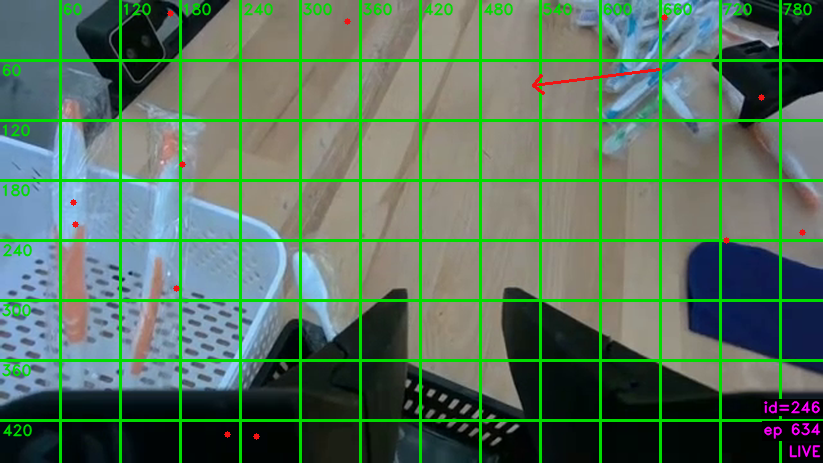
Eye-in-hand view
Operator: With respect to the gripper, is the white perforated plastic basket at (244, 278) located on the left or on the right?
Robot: Left
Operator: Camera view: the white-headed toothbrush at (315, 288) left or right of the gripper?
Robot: Left
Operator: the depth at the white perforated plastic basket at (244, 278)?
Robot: 255 mm
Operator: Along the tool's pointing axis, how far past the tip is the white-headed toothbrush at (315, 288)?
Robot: 94 mm
